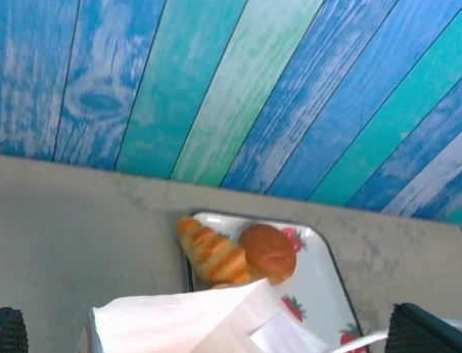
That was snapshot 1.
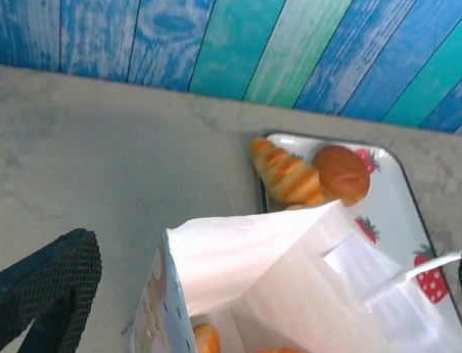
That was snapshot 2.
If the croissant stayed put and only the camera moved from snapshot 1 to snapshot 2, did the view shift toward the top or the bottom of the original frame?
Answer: the bottom
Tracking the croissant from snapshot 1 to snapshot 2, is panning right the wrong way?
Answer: no
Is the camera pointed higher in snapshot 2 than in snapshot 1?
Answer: no
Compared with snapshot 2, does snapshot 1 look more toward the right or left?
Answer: right
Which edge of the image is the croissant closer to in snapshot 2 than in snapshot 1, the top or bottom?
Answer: top
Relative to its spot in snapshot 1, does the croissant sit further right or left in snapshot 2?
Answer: right
